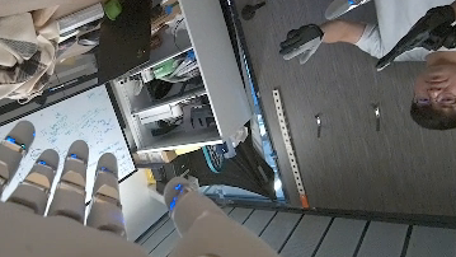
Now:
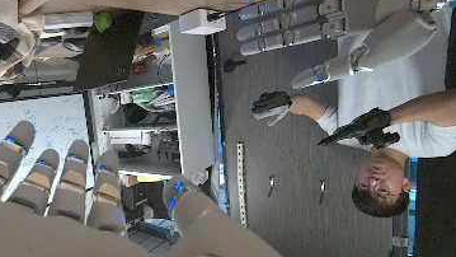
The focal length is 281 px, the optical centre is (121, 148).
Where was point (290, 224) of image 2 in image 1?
[347, 160]
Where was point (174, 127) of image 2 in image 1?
[203, 92]
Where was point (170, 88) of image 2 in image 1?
[191, 53]
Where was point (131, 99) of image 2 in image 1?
[153, 76]
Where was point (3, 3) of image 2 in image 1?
[19, 22]
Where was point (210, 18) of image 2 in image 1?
out of view
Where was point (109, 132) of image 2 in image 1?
[138, 114]
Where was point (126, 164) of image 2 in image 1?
[160, 141]
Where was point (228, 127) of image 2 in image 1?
[259, 77]
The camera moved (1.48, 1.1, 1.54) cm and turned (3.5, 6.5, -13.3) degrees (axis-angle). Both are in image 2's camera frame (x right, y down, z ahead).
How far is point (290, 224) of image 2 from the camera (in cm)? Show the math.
Match in image 1: (347, 160)
Lens distortion: small, but non-square pixels can throw off triangulation
Depth by eye: about 195.7 cm
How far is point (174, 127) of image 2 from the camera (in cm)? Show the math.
Match in image 1: (203, 92)
Lens distortion: small
Corrected for the turn = (203, 92) rotated by (-3.5, -6.5, 13.3) degrees = (177, 127)
Shift in x = 177 - 174 = 3 px, too small to triangulate
Depth by eye: about 206.4 cm
